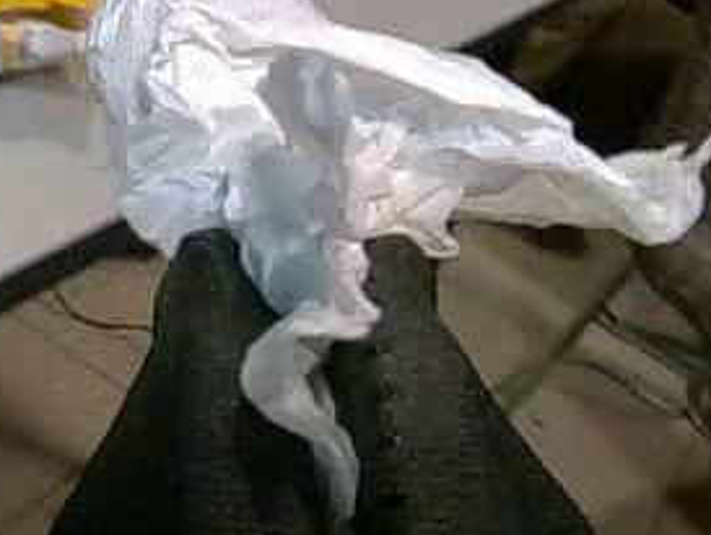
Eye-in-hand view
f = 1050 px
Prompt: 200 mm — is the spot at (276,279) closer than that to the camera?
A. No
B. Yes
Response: B

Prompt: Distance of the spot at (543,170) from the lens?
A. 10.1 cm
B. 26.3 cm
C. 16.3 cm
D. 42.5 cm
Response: A

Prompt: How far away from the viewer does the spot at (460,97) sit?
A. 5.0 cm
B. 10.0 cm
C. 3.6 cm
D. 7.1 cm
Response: B

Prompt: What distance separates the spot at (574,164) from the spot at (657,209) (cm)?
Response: 1.0 cm

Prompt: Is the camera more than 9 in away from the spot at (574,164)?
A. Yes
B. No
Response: B

